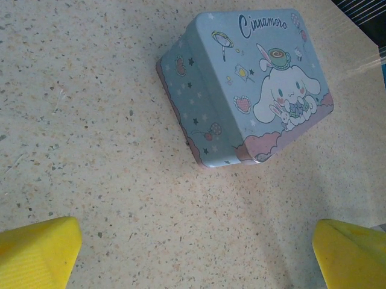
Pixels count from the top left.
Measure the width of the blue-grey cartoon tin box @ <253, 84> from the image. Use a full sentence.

The physical width of the blue-grey cartoon tin box @ <253, 84> comes out to 126 millimeters.

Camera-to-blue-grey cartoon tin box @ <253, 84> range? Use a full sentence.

The blue-grey cartoon tin box @ <253, 84> sits 201 millimeters from the camera.

